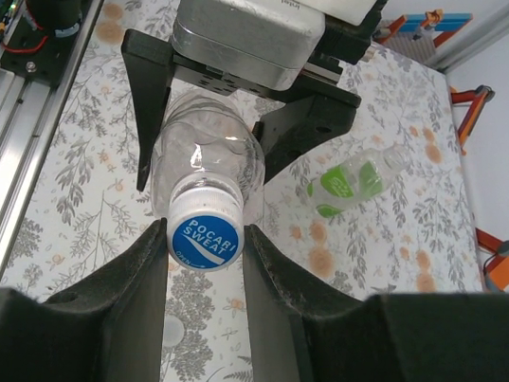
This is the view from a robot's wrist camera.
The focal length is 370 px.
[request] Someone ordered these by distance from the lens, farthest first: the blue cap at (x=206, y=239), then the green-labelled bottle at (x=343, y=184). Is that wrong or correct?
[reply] wrong
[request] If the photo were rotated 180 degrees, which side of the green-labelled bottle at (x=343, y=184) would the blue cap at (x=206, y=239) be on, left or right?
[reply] right
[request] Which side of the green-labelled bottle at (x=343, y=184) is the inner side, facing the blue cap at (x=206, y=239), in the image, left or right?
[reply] left
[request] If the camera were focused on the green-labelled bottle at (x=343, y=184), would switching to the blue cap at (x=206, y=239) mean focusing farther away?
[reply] no
